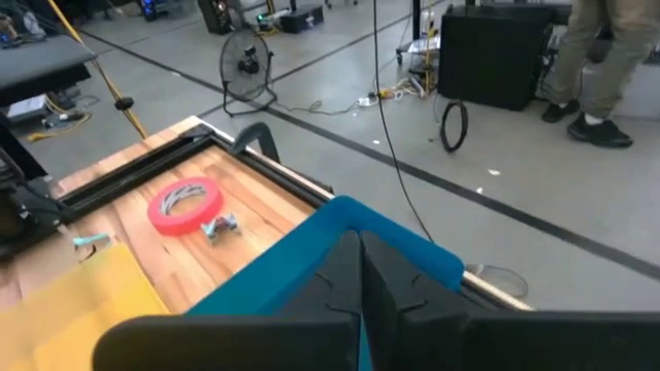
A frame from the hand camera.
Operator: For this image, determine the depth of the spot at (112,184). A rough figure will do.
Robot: 65 cm
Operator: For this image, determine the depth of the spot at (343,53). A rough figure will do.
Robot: 353 cm
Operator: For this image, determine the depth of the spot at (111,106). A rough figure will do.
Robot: 334 cm
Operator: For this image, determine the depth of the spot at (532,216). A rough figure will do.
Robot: 153 cm
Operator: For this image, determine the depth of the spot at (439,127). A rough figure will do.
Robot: 221 cm
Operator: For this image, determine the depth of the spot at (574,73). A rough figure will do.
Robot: 191 cm
